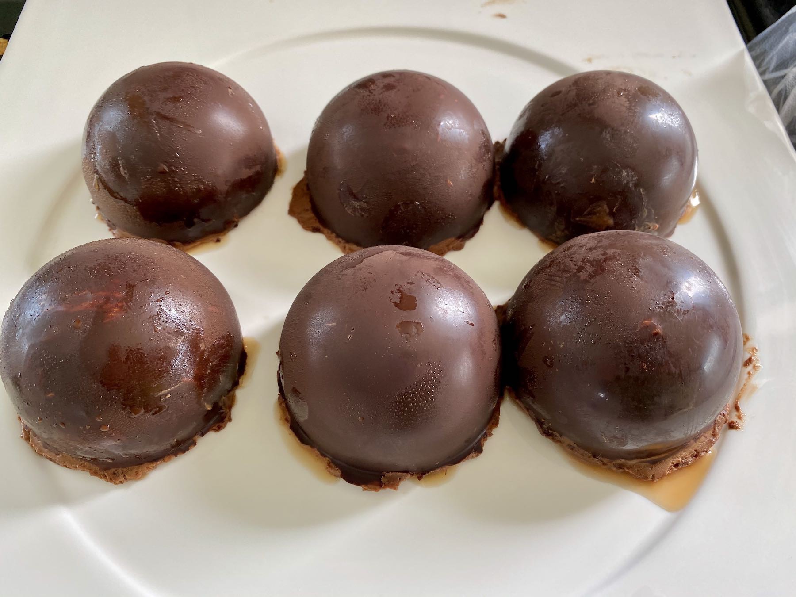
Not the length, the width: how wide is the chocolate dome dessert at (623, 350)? 7.0 cm
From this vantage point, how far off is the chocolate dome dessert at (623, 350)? 21.1 cm
